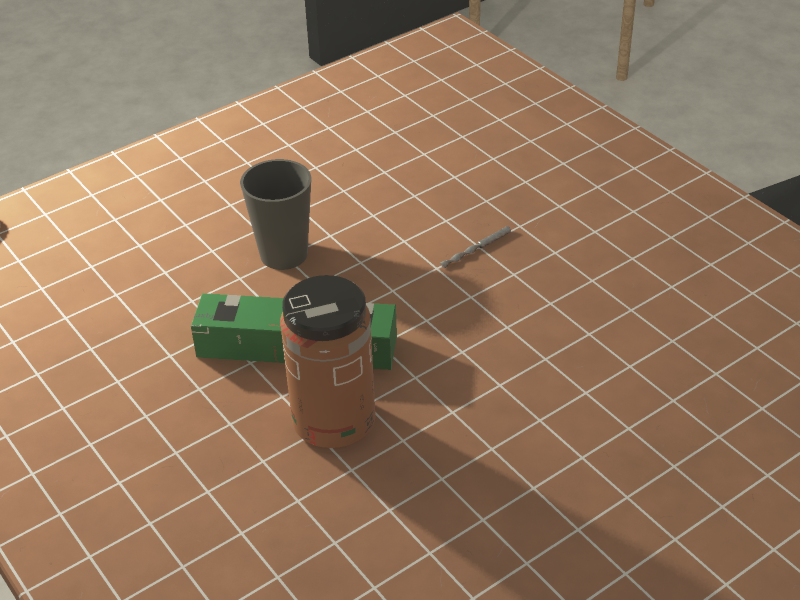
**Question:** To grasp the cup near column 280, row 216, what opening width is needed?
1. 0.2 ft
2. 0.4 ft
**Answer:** 1

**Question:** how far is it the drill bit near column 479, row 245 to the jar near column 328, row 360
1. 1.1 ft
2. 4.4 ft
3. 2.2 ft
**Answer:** 1

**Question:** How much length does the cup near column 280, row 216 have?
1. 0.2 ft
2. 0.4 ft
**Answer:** 2

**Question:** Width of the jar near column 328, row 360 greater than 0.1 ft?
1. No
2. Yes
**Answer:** 2

